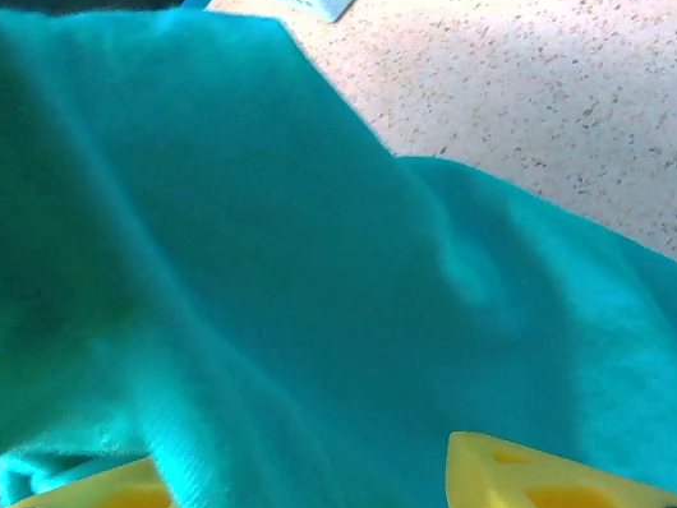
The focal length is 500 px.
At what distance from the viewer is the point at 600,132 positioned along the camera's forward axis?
0.902 feet

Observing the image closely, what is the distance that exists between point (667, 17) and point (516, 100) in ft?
0.289

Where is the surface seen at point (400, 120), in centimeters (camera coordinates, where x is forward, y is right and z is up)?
(35.4, 4.3, 9.3)

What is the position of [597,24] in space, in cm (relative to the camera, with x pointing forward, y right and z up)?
(30.3, 15.6, 13.8)

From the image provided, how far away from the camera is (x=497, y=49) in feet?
1.099

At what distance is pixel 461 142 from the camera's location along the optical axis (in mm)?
320

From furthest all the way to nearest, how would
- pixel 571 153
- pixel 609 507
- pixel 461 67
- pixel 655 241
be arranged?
pixel 461 67
pixel 571 153
pixel 655 241
pixel 609 507

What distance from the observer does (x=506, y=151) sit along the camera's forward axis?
30.1 cm

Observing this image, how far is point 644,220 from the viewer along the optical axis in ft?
0.806

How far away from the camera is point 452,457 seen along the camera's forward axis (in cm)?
8.1

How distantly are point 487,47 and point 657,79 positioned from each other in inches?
4.31

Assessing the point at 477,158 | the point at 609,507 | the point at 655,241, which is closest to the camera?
the point at 609,507

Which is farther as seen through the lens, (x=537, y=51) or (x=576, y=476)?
(x=537, y=51)

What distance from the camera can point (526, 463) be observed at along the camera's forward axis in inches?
2.97

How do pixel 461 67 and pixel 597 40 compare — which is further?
pixel 461 67

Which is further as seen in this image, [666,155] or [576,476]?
[666,155]

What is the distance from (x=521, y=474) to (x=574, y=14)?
12.85 inches

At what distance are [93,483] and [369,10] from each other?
42.6 centimetres

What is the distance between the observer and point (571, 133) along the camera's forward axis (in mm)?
284

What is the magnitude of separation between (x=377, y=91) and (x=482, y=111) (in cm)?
9.0

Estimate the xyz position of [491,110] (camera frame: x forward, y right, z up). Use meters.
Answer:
(0.318, 0.096, 0.091)

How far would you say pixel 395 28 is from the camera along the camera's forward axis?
0.394 meters

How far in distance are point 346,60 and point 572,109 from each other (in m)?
0.190
